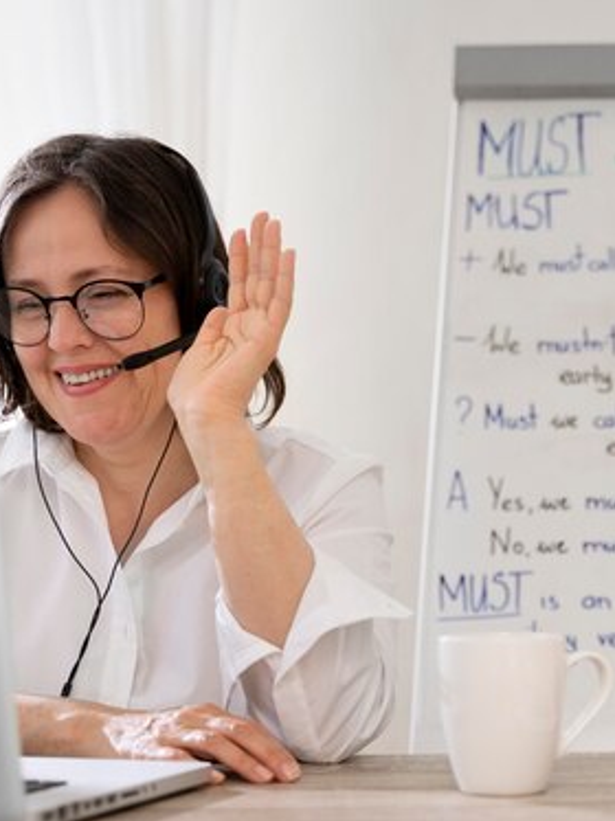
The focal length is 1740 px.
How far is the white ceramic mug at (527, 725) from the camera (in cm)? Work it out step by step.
Opposite edges: (439, 691), (611, 691)
Physical size ≈ 10.8 cm
Size in pixels = 611 − 439 = 172 px
Distance = focal length × physical size ÷ size in pixels = 1740 × 10.8 ÷ 172 = 109.3 cm
